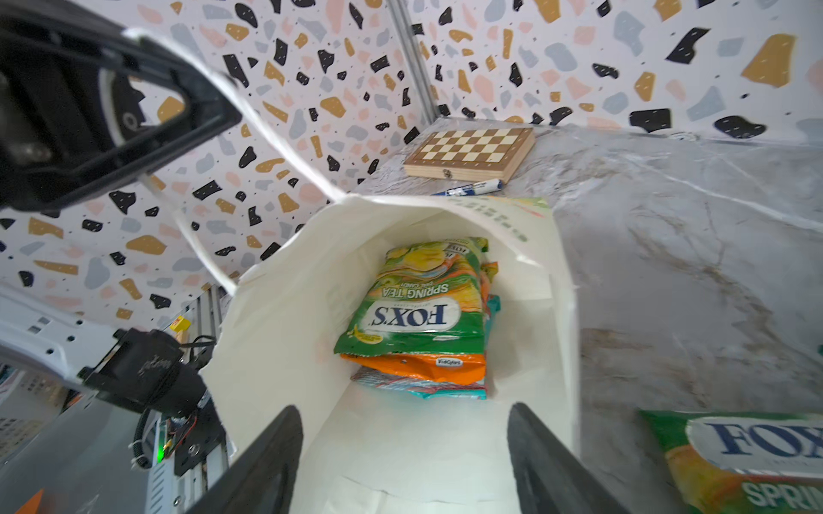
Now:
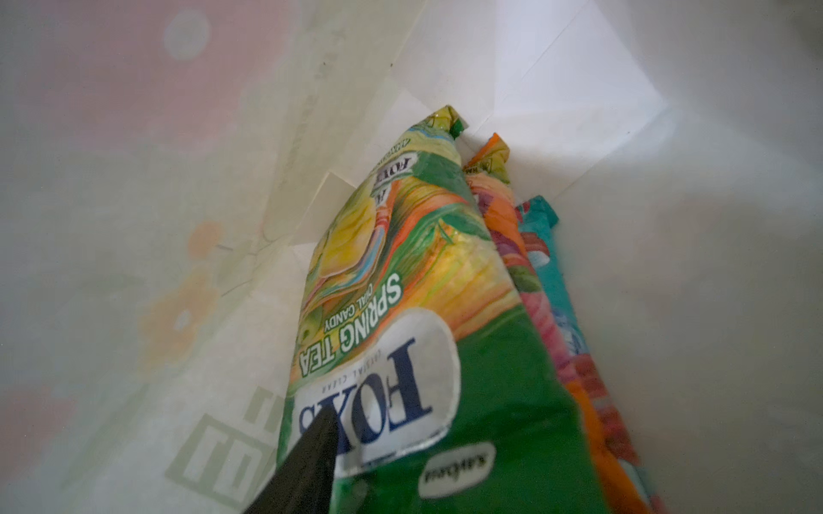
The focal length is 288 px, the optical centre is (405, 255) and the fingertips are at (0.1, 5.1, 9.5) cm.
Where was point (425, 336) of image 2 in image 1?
[451, 306]
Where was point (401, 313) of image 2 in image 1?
[444, 296]
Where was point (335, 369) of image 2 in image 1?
[402, 301]
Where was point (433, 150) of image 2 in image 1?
[474, 252]
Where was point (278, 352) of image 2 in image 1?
[365, 279]
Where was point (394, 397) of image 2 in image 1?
[432, 316]
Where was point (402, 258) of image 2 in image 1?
[451, 281]
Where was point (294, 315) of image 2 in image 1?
[374, 269]
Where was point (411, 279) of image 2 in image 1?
[452, 289]
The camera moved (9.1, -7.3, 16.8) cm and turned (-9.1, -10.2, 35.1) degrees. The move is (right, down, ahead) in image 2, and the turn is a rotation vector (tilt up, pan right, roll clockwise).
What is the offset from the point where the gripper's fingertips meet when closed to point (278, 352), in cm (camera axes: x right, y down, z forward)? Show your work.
Same point in image 1: (365, 279)
Lens distortion: small
Without the rotation = (365, 279) rotated by (9.1, 10.2, -35.1) degrees = (421, 239)
Parallax in x = 421 - 278 = 143 px
Pixels from centre = 421 - 405 = 16 px
Depth = (focal length * move right - pixels from centre * move ahead) / parallax = (288 * 9.1 - 16 * 16.8) / 143 = (2620.8 - 268.8) / 143 = 2352 / 143 = 16.4 cm
Right of the camera ~ -7.2 cm
Down from the camera ~ 5.1 cm
Offset = (right, down, depth) - fingertips = (-7.2, 5.1, 16.4) - (0.1, 5.1, 9.5) = (-7.3, 0.0, 6.9) cm
Between the fingers? no
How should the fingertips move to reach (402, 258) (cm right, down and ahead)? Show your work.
Same point in image 1: (451, 281)
Lens distortion: small
Without the rotation = (451, 281) rotated by (9.1, 10.2, -35.1) degrees = (496, 189)
Parallax in x = 496 - 402 = 94 px
Pixels from centre = 496 - 405 = 91 px
Depth = (focal length * move right - pixels from centre * move ahead) / parallax = (288 * 9.1 - 91 * 16.8) / 94 = (2620.8 - 1528.8) / 94 = 1092 / 94 = 11.6 cm
Right of the camera = (x - centre x) * depth / focal length = (402 - 405) * 11.6 / 288 = -0.1 cm
Down from the camera = (y - centre y) * depth / focal length = (258 - 255) * 11.6 / 288 = 0.1 cm
Offset = (right, down, depth) - fingertips = (-0.1, 0.1, 11.6) - (0.1, 5.1, 9.5) = (-0.2, -5.0, 2.1) cm
Between the fingers? no
